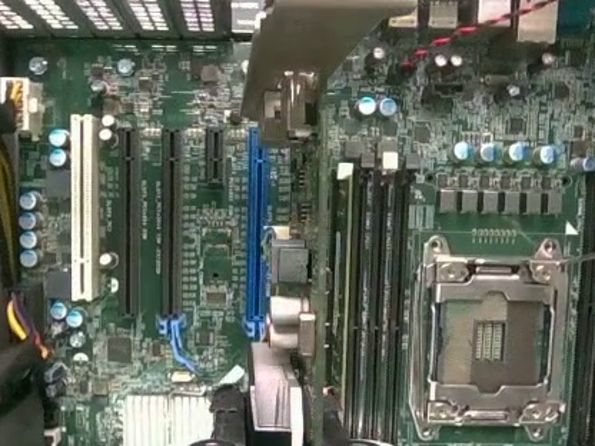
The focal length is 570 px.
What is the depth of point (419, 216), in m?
0.272
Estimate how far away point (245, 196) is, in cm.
27.1
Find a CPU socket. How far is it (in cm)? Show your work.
Pixel: (489, 315)
Opposite edges: (487, 424), (490, 257)
Span in the image = √((490 - 487)² + (424 - 257)²) = 167 px
Physical span ≈ 8.3 cm
Depth = focal length × physical span / span in the image = 570 × 8.3 / 167 = 28.3 cm
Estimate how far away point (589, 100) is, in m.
0.268
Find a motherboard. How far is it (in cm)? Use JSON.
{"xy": [487, 159], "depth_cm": 26.2}
